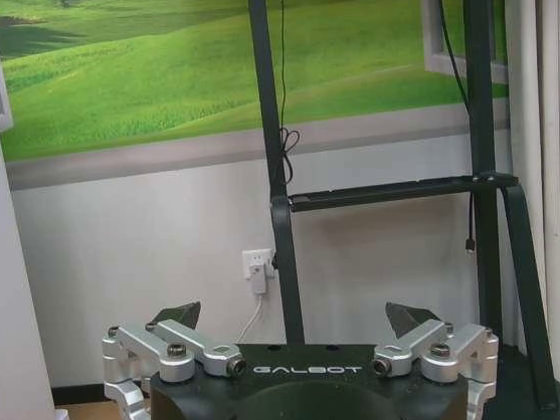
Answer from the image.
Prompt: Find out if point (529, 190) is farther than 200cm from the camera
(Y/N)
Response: N

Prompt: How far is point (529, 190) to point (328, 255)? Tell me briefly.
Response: About 53.7cm.

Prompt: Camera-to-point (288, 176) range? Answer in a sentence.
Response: The camera is 109.0cm from point (288, 176).

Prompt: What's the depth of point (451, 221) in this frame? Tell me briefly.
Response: About 112.3cm from the camera.

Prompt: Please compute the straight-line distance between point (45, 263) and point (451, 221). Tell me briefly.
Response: 120.4cm or so.

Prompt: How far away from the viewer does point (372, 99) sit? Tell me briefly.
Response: 108.8cm from the camera.

